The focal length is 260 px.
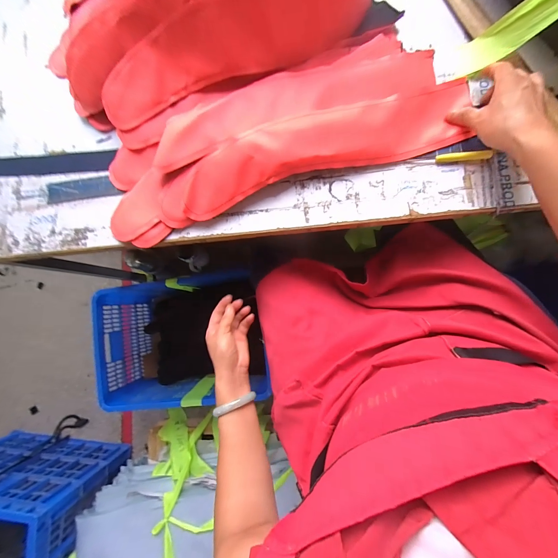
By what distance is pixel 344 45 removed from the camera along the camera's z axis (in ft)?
1.323

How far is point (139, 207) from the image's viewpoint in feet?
1.419

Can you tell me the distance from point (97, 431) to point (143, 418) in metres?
0.210

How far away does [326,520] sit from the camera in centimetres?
20.8

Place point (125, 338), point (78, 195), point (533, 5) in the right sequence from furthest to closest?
point (125, 338)
point (78, 195)
point (533, 5)

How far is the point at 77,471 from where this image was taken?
96.0 cm

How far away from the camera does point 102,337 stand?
0.905 m

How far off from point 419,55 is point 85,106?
550 millimetres

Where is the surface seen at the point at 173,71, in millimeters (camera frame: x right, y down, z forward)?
(-162, -317, 400)

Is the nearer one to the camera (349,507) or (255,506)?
(349,507)

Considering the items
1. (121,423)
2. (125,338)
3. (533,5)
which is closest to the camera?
(533,5)

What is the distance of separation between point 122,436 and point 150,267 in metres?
0.819

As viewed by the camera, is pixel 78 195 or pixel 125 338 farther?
pixel 125 338

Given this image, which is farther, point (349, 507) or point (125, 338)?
point (125, 338)

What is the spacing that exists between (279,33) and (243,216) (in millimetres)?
265

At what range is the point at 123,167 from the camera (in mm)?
441

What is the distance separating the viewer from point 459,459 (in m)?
0.179

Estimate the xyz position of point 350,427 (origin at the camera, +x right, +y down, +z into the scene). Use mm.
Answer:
(87, 180, 316)

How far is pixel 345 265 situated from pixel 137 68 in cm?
79.6

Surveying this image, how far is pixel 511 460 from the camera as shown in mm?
164

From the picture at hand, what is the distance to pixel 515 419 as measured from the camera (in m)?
0.187

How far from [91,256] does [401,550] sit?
137.1cm

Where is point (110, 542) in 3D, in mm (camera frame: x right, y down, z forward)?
(-565, 888, 879)
